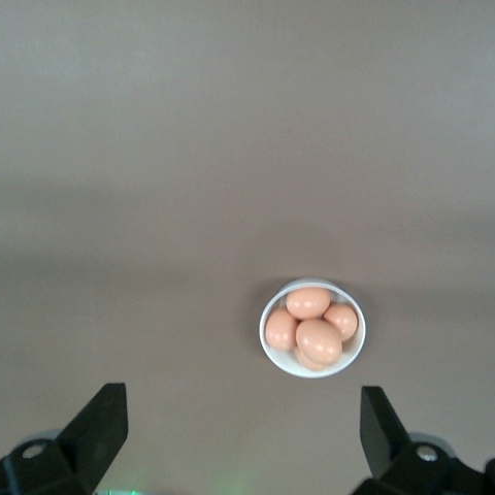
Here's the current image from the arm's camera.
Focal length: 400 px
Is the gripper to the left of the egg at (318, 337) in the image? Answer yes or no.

Yes.

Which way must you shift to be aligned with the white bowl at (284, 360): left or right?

Right.

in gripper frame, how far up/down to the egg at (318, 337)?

6.3 cm down.

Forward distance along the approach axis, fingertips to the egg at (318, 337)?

25.1 cm.

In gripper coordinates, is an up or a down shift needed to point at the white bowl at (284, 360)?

Down.

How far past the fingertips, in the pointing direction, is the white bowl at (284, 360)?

29.0 cm.

